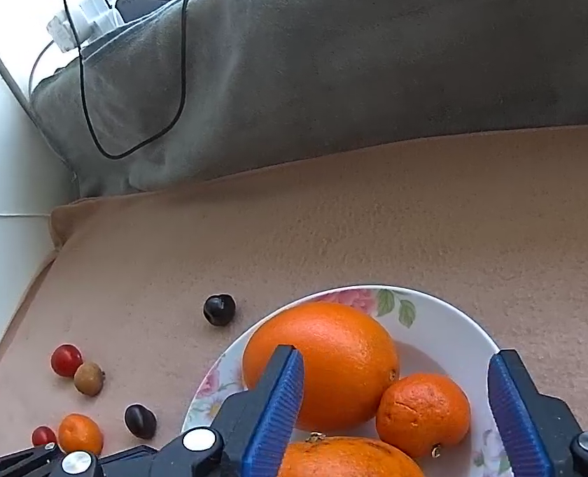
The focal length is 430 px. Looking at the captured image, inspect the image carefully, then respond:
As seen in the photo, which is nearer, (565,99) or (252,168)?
(565,99)

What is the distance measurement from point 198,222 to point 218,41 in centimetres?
18.0

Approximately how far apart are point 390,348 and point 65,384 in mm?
339

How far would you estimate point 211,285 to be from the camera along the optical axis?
0.36 m

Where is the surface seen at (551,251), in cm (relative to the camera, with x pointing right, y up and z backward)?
(15.1, -0.7, -22.3)

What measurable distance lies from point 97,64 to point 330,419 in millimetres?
389

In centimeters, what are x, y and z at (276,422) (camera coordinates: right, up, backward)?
(-0.6, -4.3, -9.5)

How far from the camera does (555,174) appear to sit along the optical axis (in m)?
0.25

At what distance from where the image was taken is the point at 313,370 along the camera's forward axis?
18.3 centimetres

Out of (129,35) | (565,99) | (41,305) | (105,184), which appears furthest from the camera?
(105,184)

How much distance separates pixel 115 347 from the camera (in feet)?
1.20

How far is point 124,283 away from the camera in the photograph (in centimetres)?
42.8

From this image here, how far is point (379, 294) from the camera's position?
0.23 metres

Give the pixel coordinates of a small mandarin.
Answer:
[423,413]

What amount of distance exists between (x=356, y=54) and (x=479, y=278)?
6.93 inches

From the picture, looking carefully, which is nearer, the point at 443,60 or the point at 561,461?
the point at 561,461

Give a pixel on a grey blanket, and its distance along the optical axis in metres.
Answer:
(459,38), 0.252 metres

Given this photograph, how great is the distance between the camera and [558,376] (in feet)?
0.57

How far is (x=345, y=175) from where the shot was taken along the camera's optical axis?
356 millimetres

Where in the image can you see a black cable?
[82, 96]
